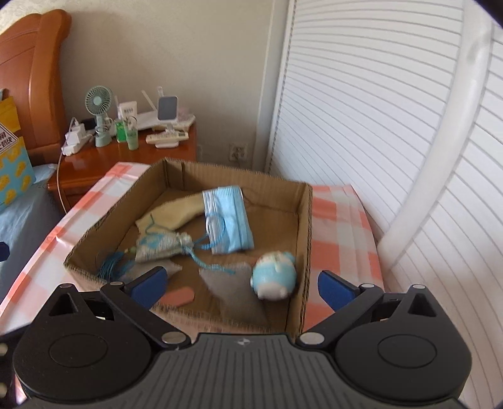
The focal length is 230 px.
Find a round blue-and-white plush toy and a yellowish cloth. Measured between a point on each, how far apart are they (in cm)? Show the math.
Round blue-and-white plush toy: at (274, 277), depth ~ 23.0 cm
Yellowish cloth: at (176, 214), depth ~ 33.6 cm
Offset across the image ~ 14.5 cm
Depth offset = 33.6 - 23.0 = 10.6 cm
Straight-line distance = sqrt(offset across the image**2 + depth offset**2) = sqrt(14.5**2 + 10.6**2) = 18.0 cm
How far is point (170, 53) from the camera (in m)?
0.701
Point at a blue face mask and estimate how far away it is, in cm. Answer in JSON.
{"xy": [228, 217], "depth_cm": 30.1}
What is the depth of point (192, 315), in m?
0.178
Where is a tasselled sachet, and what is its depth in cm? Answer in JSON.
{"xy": [160, 245], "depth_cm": 27.3}
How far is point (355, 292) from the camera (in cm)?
9.2
